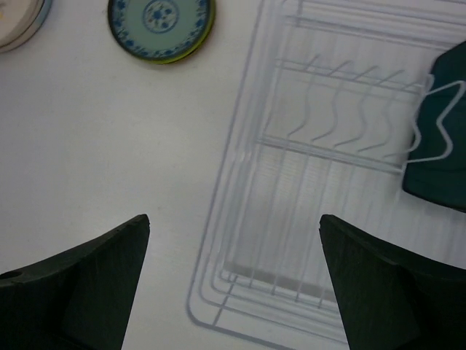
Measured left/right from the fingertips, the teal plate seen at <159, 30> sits 0.106 metres to the left.
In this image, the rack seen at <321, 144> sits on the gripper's right.
